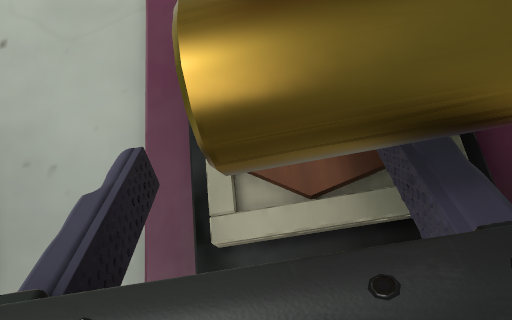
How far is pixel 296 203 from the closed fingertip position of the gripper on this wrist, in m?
0.029

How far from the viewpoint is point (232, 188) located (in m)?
0.164

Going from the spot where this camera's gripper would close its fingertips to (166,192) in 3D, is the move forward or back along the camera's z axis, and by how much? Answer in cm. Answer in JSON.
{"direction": "forward", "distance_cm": 5.3}

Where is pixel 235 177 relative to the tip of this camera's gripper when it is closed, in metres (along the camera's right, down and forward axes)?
(-0.010, 0.014, 0.018)

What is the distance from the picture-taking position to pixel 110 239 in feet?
0.378

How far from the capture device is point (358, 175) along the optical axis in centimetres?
15.4

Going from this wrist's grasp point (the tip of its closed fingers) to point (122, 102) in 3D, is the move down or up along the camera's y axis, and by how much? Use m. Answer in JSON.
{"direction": "up", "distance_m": 0.032}

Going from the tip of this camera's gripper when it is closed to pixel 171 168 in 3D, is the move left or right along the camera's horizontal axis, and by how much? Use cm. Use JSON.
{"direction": "left", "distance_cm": 4.8}

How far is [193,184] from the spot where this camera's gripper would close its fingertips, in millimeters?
44

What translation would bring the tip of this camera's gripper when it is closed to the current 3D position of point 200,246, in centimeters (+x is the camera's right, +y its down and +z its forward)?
(-2.5, 4.4, 1.5)

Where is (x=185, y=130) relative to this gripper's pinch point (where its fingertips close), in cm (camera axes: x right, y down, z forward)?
(-4.1, -1.1, 6.5)

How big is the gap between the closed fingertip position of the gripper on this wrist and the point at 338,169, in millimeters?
35

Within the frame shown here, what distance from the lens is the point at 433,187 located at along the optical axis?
9.3cm

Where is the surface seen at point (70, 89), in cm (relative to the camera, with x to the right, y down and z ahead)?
(-12.9, -4.9, 26.3)

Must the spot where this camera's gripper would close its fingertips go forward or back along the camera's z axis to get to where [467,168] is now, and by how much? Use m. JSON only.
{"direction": "back", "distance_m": 0.057}

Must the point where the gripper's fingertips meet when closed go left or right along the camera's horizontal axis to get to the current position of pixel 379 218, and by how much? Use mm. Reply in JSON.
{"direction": "right", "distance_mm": 48}

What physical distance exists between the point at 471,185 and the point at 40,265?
0.365 feet

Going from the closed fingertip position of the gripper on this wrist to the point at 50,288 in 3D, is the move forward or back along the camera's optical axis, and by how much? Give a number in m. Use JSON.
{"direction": "back", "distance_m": 0.061}

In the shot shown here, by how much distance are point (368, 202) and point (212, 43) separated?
117 mm

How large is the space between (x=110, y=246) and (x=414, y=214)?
9.1cm
